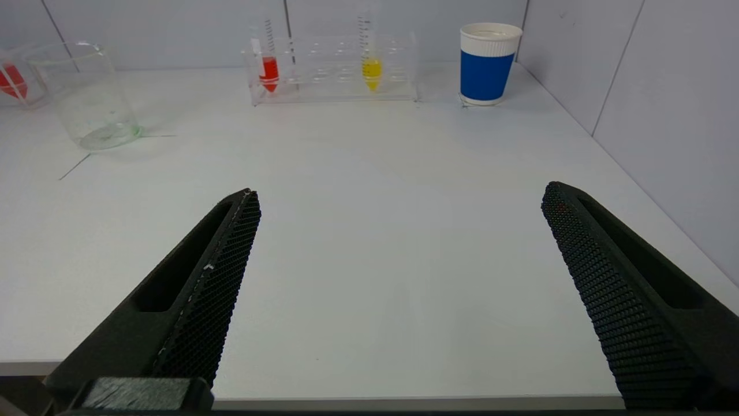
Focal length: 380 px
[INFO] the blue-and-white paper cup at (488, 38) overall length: 4 inches.
